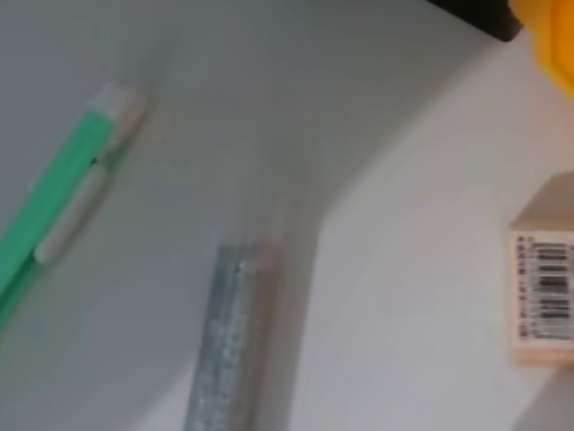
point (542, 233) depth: 10 in
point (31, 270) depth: 11 in
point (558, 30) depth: 9 in
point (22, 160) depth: 11 in
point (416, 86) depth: 11 in
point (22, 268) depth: 11 in
